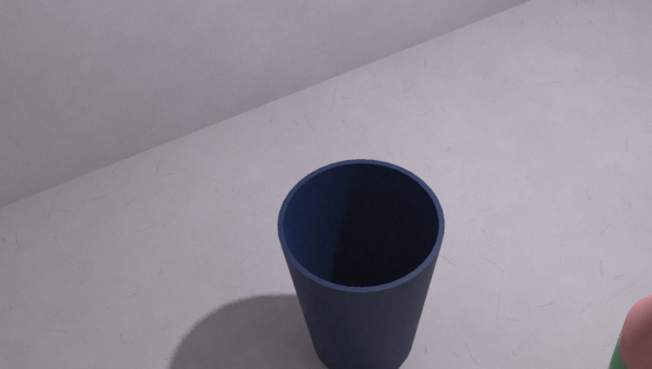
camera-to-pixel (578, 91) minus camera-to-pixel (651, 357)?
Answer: About 10.3 inches
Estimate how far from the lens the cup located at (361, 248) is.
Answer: About 24.1 inches
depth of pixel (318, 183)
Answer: About 22.3 inches
